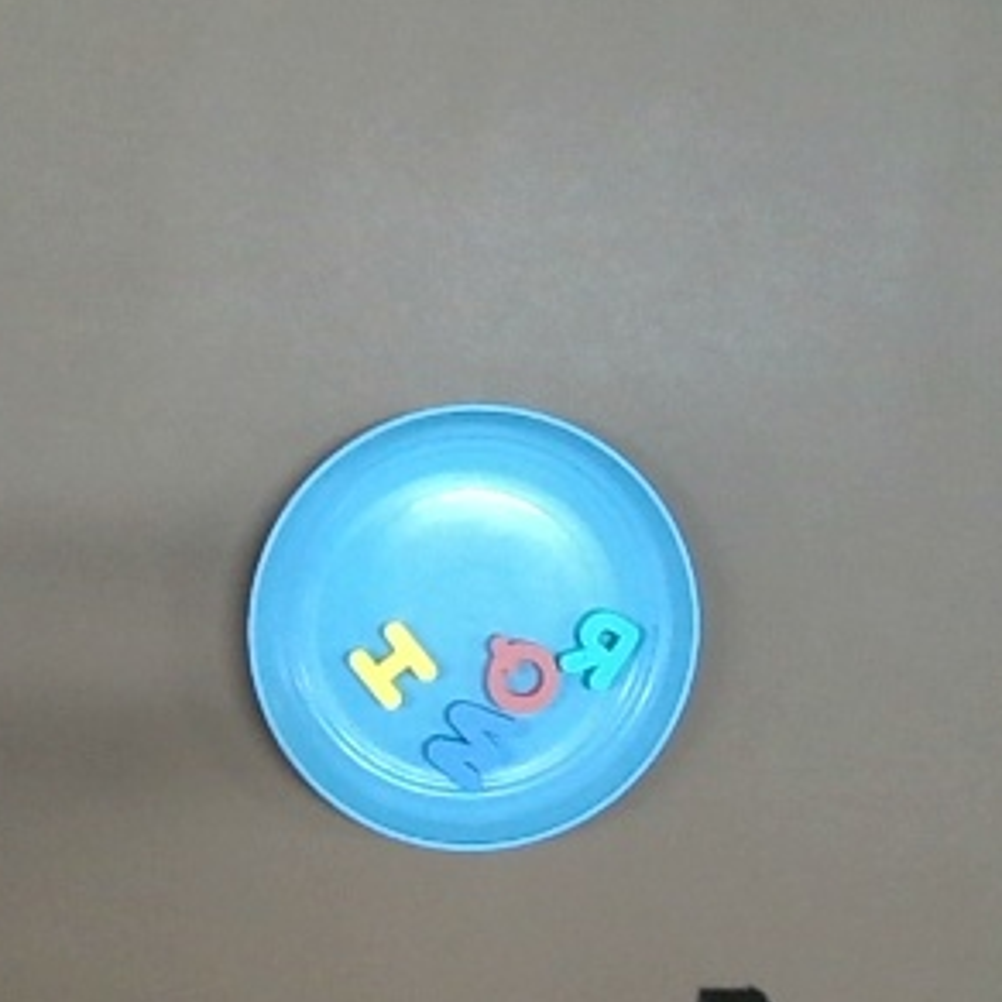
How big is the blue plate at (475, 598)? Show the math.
True size ≈ 19.7 cm
Opposite edges: (248, 627), (698, 627)
Size in pixels = 698 − 248 = 450 px
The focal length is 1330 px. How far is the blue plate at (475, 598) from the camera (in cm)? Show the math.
Distance from the camera = focal length × true size / size in pixels = 1330 × 19.7 / 450 = 58.2 cm
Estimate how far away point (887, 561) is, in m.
0.605
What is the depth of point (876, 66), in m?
0.581
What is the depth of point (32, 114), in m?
0.569
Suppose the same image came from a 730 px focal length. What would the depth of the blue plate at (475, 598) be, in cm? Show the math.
Distance from the camera = focal length × true size / size in pixels = 730 × 19.7 / 450 = 32.0 cm
